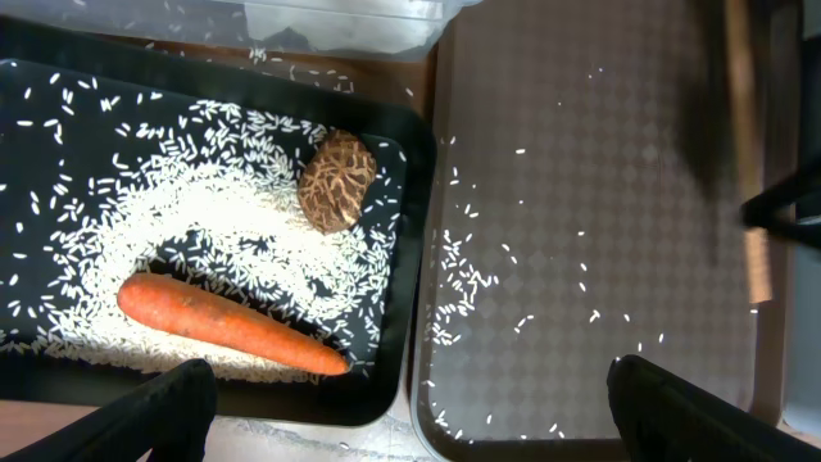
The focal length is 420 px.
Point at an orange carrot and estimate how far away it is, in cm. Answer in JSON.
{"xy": [160, 302], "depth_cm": 22.8}
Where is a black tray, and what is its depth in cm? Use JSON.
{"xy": [58, 380], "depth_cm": 22.9}
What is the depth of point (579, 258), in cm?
30.5
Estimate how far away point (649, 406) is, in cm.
8.0
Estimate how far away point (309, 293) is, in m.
0.27
